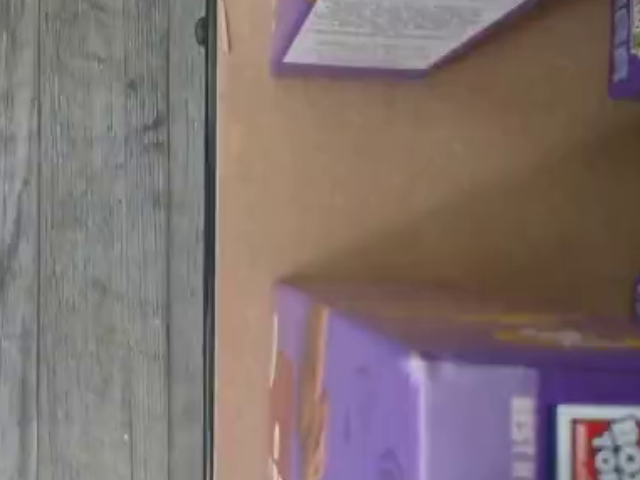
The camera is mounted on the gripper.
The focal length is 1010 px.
Query: Locate a wooden board and estimate the distance from the camera (m). Format: JSON
Result: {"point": [425, 182], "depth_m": 0.31}
